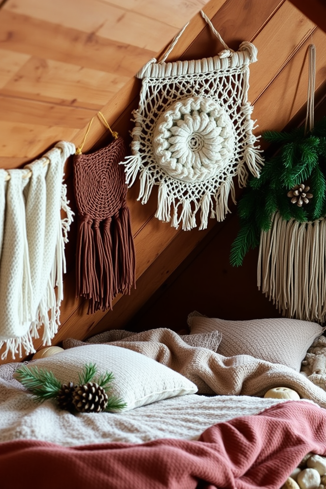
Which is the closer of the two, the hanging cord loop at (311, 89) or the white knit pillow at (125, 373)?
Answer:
white knit pillow
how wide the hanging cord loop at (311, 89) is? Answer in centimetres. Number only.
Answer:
1.8
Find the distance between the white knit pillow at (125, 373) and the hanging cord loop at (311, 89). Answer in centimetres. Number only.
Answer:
110.7
